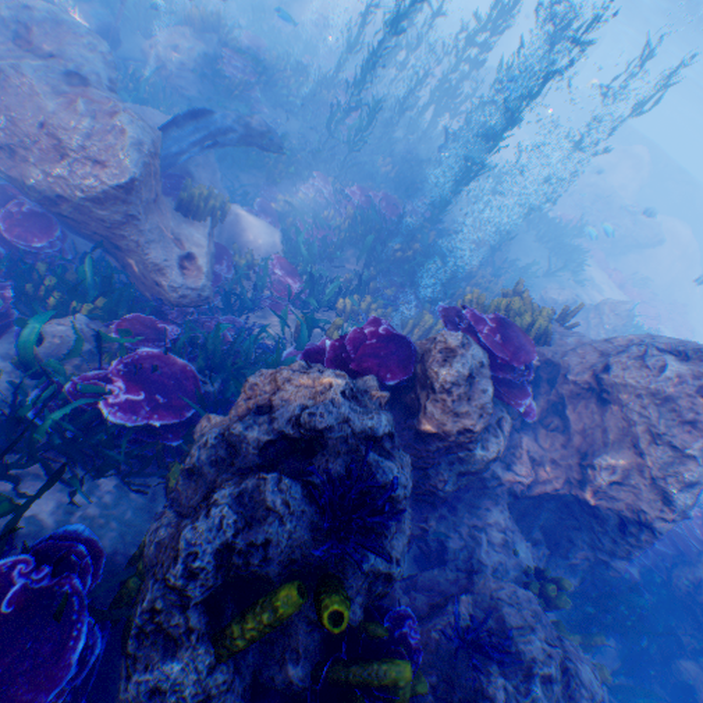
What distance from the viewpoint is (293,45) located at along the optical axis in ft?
68.8

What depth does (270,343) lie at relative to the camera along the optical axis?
7.66 metres

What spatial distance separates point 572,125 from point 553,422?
41302mm

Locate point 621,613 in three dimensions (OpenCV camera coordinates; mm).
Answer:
(4215, 4053, 7459)

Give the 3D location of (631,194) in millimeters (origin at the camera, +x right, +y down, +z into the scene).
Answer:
(19753, -11230, 31232)

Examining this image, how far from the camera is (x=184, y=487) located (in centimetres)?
344

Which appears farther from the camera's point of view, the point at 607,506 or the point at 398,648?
the point at 607,506

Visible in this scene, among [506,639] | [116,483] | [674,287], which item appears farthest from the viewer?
[674,287]

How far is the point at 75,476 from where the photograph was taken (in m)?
4.17

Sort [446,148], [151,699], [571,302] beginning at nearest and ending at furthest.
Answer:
1. [151,699]
2. [446,148]
3. [571,302]

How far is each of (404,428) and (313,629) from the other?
2.14m

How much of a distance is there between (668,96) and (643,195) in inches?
1540

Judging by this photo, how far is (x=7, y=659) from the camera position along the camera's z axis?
7.99 feet

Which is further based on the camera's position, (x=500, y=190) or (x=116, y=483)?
(x=500, y=190)

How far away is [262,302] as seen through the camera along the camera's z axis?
8954mm

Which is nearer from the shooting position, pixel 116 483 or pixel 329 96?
pixel 116 483

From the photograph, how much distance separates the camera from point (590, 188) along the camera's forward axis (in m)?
28.8

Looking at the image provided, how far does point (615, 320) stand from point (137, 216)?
16.1 metres

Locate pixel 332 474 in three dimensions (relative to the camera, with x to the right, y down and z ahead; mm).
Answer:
(-135, 805, 3054)

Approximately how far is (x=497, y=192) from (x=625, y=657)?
14819mm

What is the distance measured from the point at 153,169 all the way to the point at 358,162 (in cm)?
987

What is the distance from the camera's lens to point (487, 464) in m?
5.41

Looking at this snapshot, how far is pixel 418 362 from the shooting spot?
4946 millimetres
